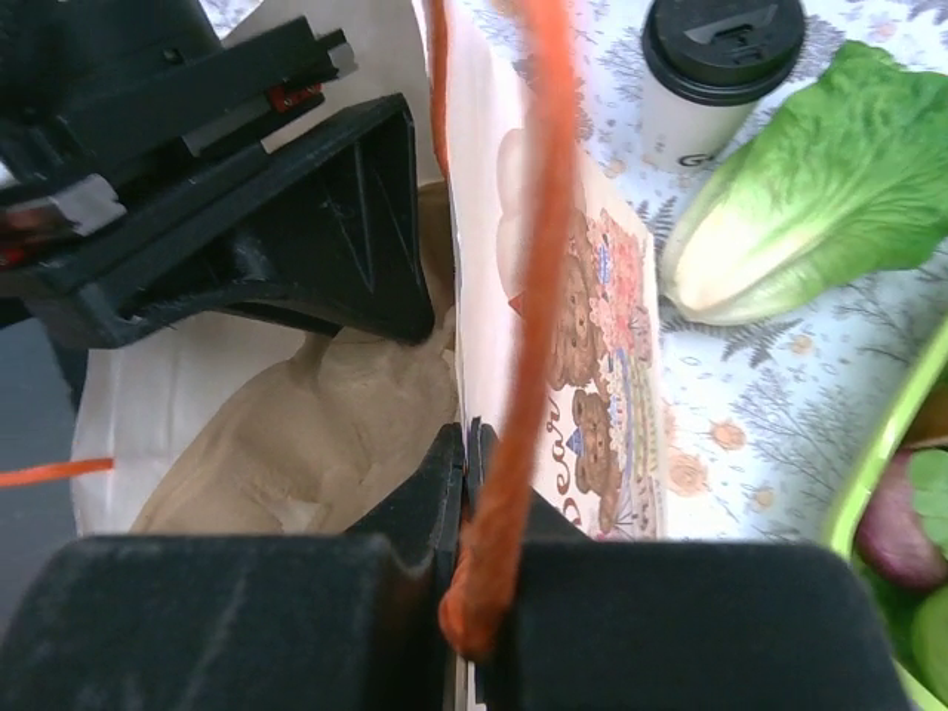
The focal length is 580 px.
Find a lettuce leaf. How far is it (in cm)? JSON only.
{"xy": [808, 178], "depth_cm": 33.7}
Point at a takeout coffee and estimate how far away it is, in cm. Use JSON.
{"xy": [722, 61], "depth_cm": 31.2}
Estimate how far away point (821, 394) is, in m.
0.385
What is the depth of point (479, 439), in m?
0.126
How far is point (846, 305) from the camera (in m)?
0.395
